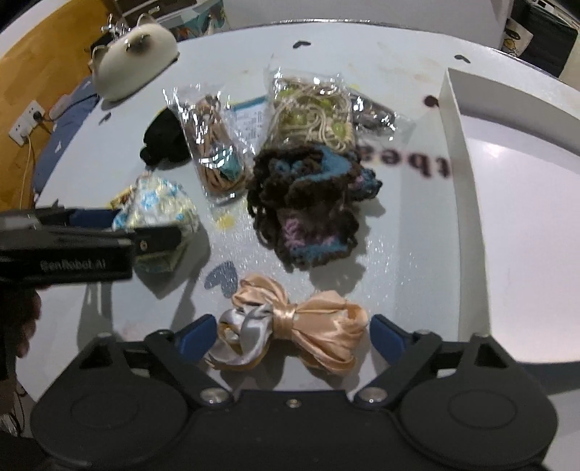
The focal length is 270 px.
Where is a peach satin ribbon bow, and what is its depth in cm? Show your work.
Location: (327, 326)
Edges: (220, 318), (355, 347)
Size in the image = √((355 − 220)² + (347 − 318)²) = 138 px
Real size ≈ 7.6 cm
Depth = focal length × real size / size in the image = 270 × 7.6 / 138 = 14.9 cm
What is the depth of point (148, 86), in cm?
35.6
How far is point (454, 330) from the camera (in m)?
0.162
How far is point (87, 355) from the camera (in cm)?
6.3
